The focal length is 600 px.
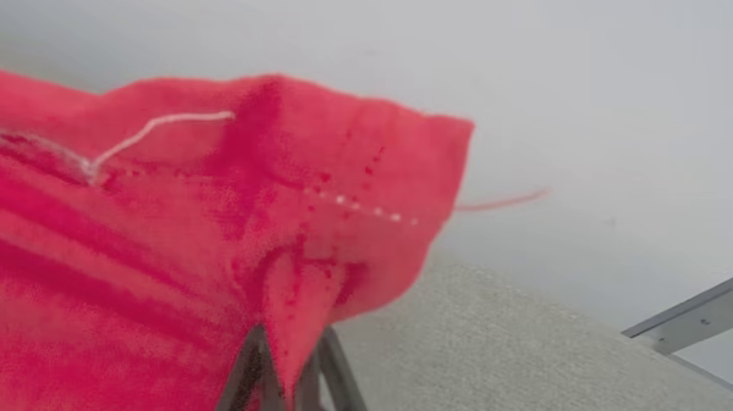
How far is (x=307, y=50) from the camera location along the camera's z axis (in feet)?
1.530

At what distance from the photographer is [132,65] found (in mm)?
511

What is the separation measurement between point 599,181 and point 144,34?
0.384 metres

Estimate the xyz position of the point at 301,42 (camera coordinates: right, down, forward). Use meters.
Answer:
(-0.050, -0.123, 0.462)

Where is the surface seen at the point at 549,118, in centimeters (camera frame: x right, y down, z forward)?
(13.2, -6.3, 47.1)

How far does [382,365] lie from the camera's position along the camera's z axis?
341 mm

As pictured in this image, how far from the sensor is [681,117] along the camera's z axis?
17.46 inches

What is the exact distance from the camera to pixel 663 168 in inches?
19.09

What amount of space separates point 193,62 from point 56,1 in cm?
12.4

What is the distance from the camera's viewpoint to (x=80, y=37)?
0.499 metres

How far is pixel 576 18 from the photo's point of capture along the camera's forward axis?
1.320ft

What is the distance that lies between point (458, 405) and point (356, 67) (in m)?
0.258

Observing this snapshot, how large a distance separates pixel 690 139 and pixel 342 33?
10.00 inches

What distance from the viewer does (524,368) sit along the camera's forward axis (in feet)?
1.226

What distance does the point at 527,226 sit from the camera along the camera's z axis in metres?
0.567

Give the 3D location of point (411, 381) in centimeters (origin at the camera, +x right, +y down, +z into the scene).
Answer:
(2.5, 9.9, 34.2)
